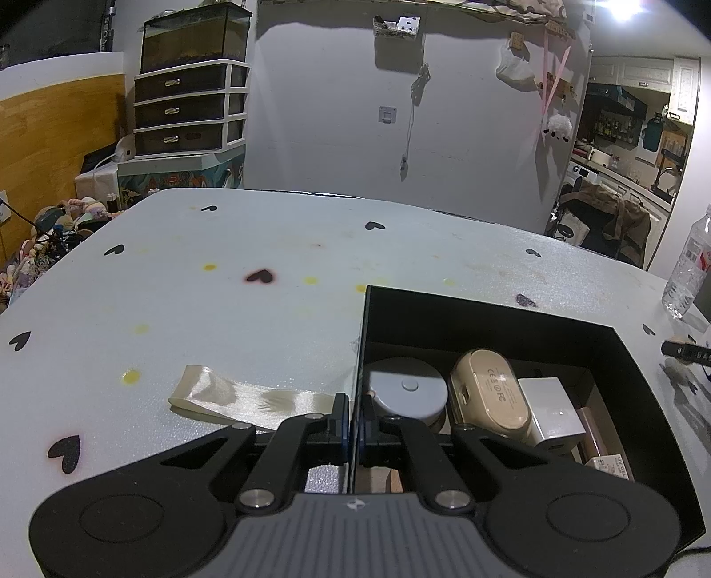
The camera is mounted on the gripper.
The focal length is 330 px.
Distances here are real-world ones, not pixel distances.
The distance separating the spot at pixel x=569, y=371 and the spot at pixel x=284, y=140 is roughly 1082 mm.
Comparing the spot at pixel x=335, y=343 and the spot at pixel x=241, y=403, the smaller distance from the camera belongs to the spot at pixel x=241, y=403.
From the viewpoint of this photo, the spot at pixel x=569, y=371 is 227 mm away.
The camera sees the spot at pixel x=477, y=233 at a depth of 484 mm.
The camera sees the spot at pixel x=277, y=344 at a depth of 249 mm.
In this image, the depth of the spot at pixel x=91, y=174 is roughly 732 mm.
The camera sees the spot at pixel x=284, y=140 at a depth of 980 mm.
